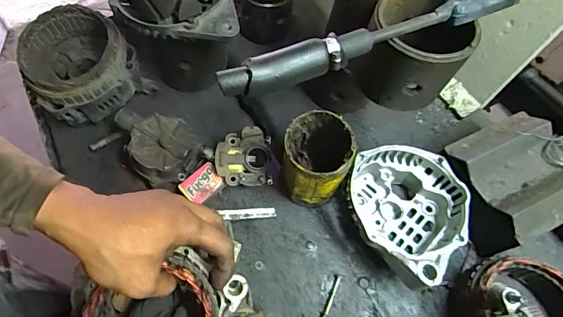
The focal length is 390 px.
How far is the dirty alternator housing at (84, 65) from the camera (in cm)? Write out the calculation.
Edge pixels: (16, 60), (133, 60)
True span ~ 16.0 cm
Span in pixels = 133 - 16 = 117 px
Distance = focal length * true span / span in pixels = 390 * 16.0 / 117 = 53.3 cm
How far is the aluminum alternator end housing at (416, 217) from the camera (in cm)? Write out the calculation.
Edge pixels: (408, 146), (409, 285)
True span ~ 15.8 cm
Span in pixels = sqrt((409 - 408)**2 + (285 - 146)**2) = 139 px
Distance = focal length * true span / span in pixels = 390 * 15.8 / 139 = 44.3 cm
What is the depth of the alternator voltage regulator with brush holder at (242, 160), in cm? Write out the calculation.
Edge pixels: (247, 126), (246, 187)
True span ~ 7.9 cm
Span in pixels = sqrt((247 - 246)**2 + (187 - 126)**2) = 61 px
Distance = focal length * true span / span in pixels = 390 * 7.9 / 61 = 50.5 cm
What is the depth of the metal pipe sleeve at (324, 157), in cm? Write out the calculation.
Edge pixels: (318, 109), (318, 205)
True span ~ 11.3 cm
Span in pixels = 205 - 109 = 96 px
Distance = focal length * true span / span in pixels = 390 * 11.3 / 96 = 45.9 cm
